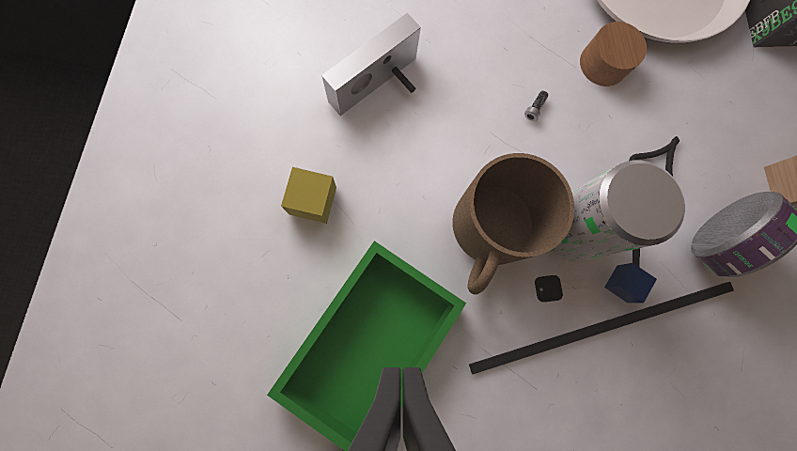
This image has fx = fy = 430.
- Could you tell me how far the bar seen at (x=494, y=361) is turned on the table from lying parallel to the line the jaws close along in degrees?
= 16
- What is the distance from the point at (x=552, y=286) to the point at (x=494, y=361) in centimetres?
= 9
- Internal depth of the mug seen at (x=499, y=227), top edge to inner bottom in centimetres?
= 8
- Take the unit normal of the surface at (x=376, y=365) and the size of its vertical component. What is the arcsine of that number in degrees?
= 90
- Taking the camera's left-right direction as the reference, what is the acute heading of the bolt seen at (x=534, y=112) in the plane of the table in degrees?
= 58
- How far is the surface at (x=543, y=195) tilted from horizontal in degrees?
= 89
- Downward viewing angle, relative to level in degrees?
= 79
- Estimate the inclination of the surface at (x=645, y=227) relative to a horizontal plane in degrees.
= 0
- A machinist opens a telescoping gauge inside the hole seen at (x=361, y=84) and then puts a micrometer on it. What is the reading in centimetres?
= 3
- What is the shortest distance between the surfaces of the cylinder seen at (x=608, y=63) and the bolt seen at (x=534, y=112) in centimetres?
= 5
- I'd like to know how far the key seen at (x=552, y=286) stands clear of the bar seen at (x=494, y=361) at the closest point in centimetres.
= 3
